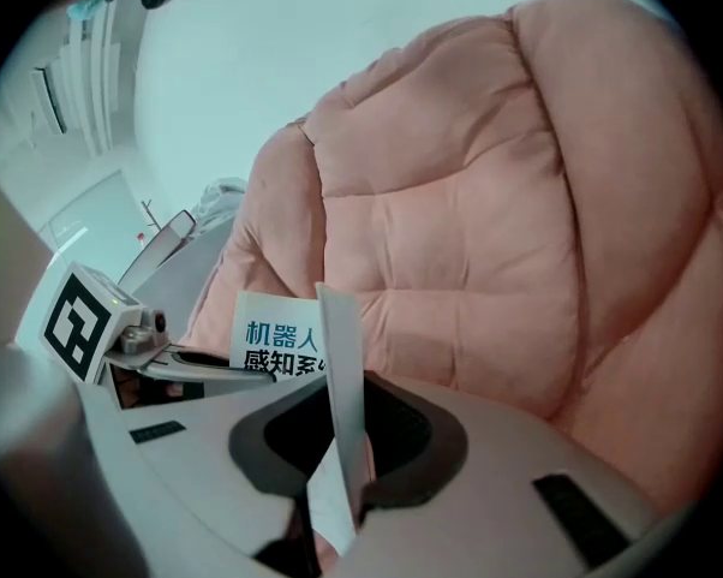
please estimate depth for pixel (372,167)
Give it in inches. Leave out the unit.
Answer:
7.6
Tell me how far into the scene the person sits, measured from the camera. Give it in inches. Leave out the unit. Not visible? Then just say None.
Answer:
None
